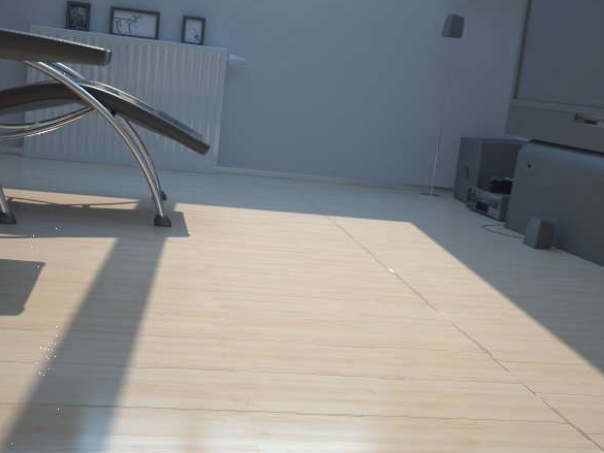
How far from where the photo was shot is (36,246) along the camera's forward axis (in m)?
3.19

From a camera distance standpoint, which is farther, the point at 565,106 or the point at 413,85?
the point at 413,85

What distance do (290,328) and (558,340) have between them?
812mm

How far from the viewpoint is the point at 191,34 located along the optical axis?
231 inches

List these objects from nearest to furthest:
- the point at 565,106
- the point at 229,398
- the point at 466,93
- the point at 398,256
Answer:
1. the point at 229,398
2. the point at 398,256
3. the point at 565,106
4. the point at 466,93

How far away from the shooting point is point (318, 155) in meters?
6.18

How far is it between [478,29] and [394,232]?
95.3 inches

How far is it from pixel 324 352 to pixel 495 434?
22.6 inches

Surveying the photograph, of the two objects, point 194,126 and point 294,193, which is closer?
point 294,193

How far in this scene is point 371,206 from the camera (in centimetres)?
521

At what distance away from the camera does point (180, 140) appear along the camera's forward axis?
153 inches

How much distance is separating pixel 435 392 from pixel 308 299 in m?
0.83

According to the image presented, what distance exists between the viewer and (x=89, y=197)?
173 inches

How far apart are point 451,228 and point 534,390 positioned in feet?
8.46

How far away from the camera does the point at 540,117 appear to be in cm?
476

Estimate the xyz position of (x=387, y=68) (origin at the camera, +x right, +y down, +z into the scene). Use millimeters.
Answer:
(575, -1056, 6161)

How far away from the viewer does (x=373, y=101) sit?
618 cm

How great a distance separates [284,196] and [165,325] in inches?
114

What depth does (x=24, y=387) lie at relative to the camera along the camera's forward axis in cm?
185

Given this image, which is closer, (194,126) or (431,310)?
(431,310)

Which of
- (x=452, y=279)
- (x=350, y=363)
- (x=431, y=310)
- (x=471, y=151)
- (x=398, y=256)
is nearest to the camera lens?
(x=350, y=363)

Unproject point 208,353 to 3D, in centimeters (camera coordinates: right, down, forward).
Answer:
(-23, 31, 220)

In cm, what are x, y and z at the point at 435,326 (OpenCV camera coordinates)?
(39, 30, 268)
